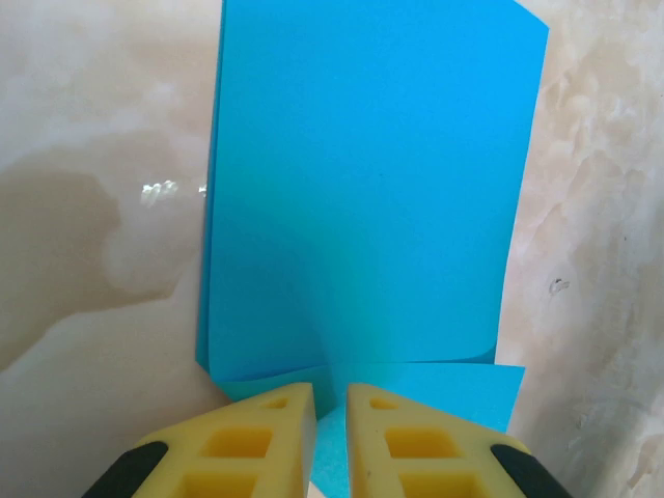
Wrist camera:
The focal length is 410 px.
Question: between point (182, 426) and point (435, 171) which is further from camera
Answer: Point (435, 171) is more distant.

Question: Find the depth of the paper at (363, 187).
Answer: About 0.095 metres.

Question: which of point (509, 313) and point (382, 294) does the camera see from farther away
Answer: Point (509, 313).

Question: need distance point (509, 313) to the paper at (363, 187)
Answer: Roughly 0.075 metres in a straight line.

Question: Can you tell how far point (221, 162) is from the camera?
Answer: 0.076 metres, roughly.

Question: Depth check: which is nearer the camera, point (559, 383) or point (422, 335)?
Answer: Should be point (422, 335).

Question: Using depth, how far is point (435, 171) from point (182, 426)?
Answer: The distance is about 0.083 metres.

